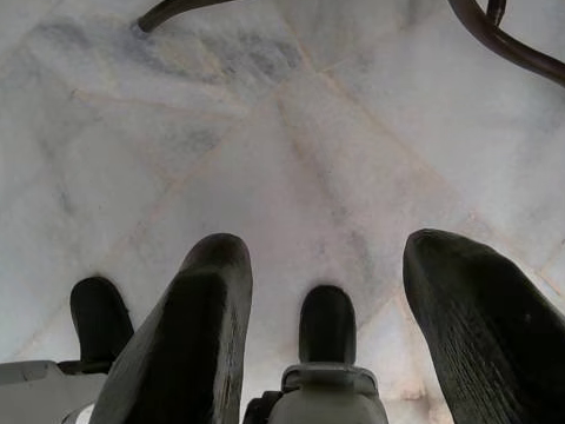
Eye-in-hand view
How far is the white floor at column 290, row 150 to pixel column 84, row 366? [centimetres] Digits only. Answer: 38.3
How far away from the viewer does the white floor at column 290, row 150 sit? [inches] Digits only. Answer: 25.6
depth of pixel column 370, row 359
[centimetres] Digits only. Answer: 62.2
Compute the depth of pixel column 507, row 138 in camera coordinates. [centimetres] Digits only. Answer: 63.3
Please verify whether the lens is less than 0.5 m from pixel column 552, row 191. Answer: no
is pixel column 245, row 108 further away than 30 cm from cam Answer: yes
